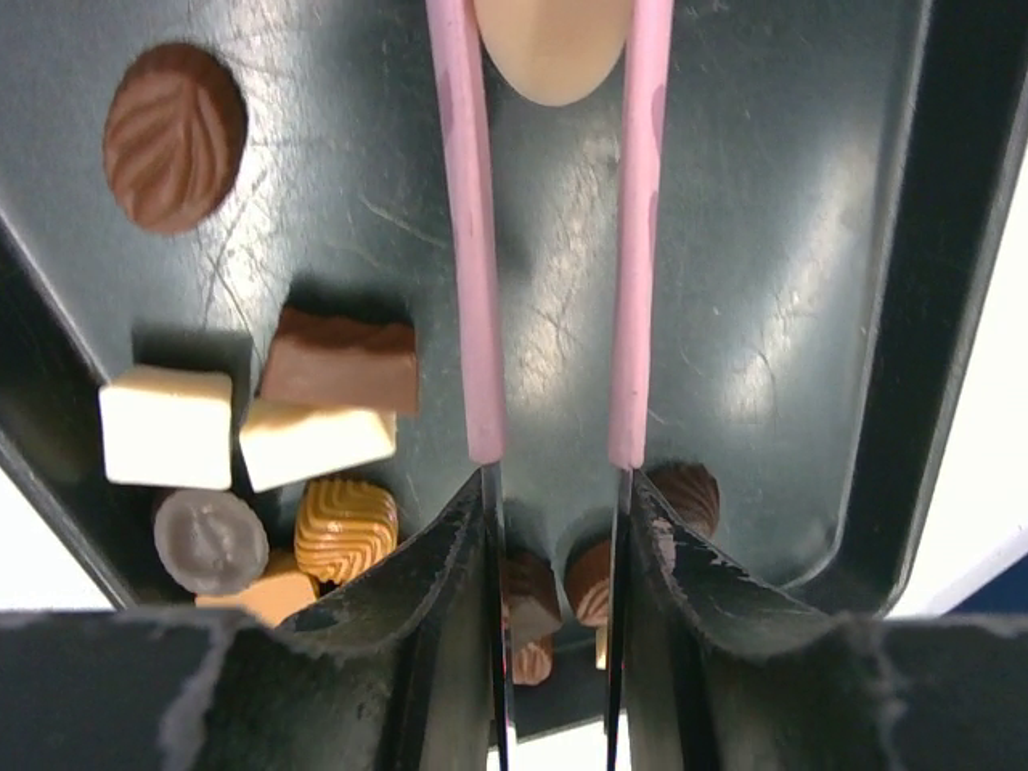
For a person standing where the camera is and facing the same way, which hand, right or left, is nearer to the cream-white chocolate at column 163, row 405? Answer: Left.
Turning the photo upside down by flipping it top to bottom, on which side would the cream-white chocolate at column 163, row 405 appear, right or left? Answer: Left.
